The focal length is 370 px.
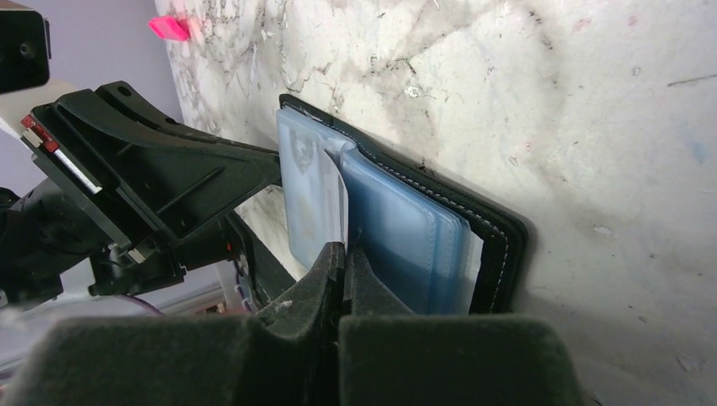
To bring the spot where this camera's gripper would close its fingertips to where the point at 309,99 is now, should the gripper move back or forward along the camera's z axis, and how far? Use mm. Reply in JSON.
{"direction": "forward", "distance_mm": 30}

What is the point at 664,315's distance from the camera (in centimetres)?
7.0

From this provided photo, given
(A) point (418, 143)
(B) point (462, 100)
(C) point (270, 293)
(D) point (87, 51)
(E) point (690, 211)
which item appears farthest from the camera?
(D) point (87, 51)

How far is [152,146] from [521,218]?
19.3 cm

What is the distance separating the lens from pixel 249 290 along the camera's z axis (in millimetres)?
470

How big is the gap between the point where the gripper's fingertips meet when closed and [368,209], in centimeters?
2.0

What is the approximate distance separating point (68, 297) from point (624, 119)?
19.04 inches

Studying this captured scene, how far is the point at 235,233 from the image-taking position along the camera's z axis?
0.429 metres

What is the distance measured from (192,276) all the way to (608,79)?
30.86 inches

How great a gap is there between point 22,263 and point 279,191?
7.05 inches

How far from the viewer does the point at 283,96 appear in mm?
201

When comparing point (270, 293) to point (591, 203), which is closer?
point (591, 203)

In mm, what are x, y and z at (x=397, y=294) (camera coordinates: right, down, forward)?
(14, 33, 137)

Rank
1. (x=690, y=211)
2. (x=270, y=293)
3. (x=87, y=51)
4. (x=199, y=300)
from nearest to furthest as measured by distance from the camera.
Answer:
(x=690, y=211)
(x=270, y=293)
(x=87, y=51)
(x=199, y=300)

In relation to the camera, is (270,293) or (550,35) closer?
(550,35)

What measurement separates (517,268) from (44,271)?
31.2 cm

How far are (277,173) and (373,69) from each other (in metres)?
0.108

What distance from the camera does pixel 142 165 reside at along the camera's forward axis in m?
0.209

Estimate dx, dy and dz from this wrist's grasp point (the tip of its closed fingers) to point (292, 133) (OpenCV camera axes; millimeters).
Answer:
(-29, -55, 36)

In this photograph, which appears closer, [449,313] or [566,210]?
[566,210]

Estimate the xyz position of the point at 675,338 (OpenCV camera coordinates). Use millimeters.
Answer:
(61, 26, 70)

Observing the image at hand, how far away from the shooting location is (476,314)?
10.9 centimetres

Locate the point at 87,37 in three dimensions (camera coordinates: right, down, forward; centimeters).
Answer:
(-42.1, -25.8, 55.8)

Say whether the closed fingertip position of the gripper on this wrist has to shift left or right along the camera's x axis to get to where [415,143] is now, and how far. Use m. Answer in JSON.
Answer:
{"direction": "right", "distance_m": 0.023}

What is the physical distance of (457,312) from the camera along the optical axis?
0.117 meters

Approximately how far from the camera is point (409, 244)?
0.408ft

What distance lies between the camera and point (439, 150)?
0.367 feet
